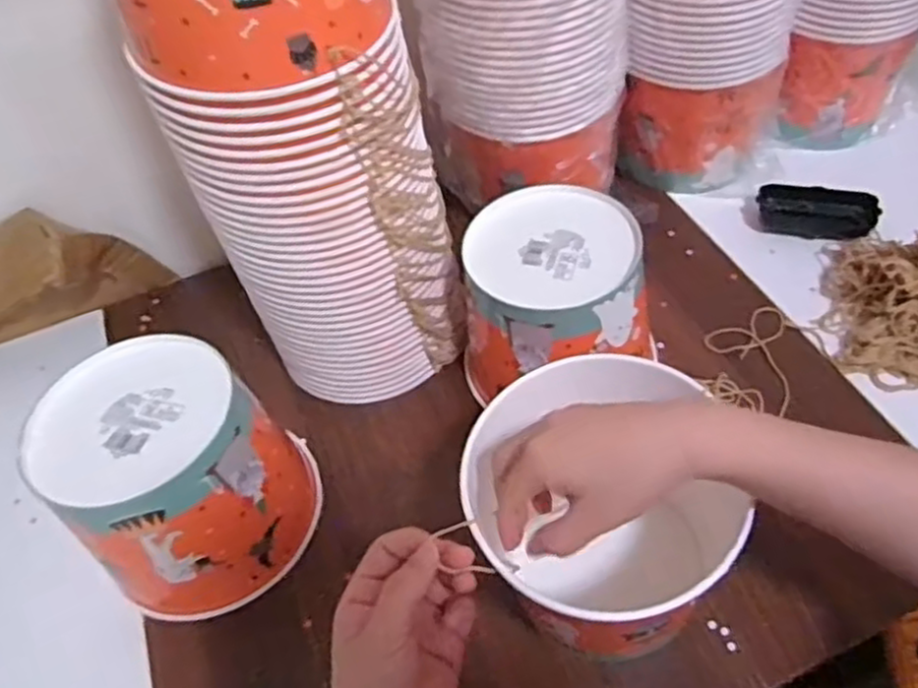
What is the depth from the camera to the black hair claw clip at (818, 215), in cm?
70.9
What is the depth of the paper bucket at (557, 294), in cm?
57.9
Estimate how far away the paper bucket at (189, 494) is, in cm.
50.3
